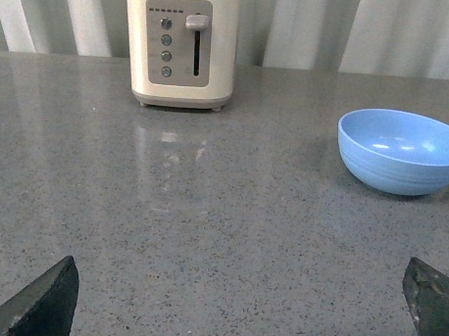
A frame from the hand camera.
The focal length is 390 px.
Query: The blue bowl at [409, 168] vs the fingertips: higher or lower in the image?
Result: Higher
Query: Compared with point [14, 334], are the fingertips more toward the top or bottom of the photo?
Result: Top
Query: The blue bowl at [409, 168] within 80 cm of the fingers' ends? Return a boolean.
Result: True
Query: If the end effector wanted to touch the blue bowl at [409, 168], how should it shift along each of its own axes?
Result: 17.8 cm to the right, 8.9 cm down and 23.4 cm forward
